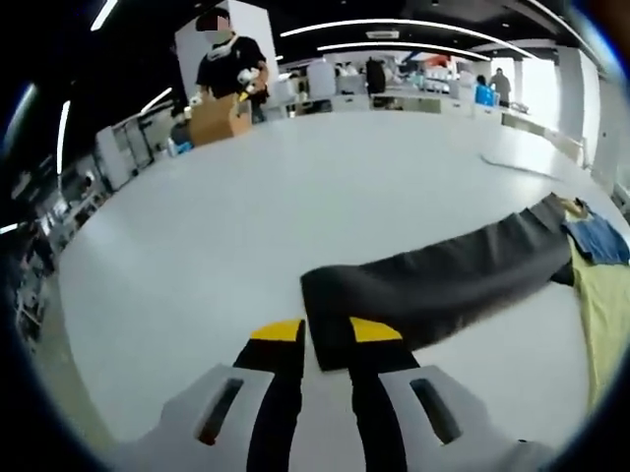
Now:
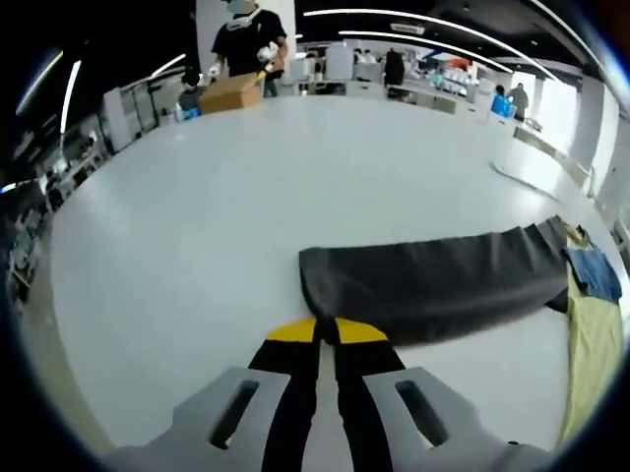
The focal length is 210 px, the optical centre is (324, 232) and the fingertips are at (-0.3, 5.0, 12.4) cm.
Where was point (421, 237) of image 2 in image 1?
[418, 245]
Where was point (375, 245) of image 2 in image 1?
[376, 260]
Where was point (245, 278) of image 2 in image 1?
[252, 302]
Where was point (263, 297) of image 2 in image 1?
[270, 318]
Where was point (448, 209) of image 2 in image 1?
[443, 208]
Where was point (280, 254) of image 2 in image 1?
[283, 275]
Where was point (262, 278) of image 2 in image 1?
[268, 301]
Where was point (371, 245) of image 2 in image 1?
[372, 261]
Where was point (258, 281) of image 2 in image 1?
[264, 304]
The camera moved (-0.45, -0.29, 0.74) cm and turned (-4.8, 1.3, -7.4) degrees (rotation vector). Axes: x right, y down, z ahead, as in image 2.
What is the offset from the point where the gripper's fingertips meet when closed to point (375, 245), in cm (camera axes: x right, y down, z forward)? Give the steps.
In image 1: (376, 260)
Lens distortion: small
With the camera's turn undone = (376, 260) rotated by (4.8, -1.3, 7.4) degrees = (368, 248)
Disparity in x = 368 − 375 = -7 px, too small to triangulate
Depth ≈ 19.0 cm
Right of the camera ≈ 4.8 cm
Down from the camera ≈ 1.2 cm
Offset = (right, down, depth) − fingertips = (4.8, 1.2, 19.0) − (-0.3, 5.0, 12.4) = (5.1, -3.8, 6.6) cm
Between the fingers? no
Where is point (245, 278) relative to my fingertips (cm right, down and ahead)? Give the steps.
In image 1: (252, 302)
Lens distortion: small
With the camera's turn undone = (252, 302) rotated by (4.8, -1.3, 7.4) degrees = (241, 274)
Disparity in x = 241 − 245 = -4 px, too small to triangulate
Depth ≈ 18.4 cm
Right of the camera ≈ -7.4 cm
Down from the camera ≈ 4.3 cm
Offset = (right, down, depth) − fingertips = (-7.4, 4.3, 18.4) − (-0.3, 5.0, 12.4) = (-7.1, -0.7, 6.0) cm
Between the fingers? no
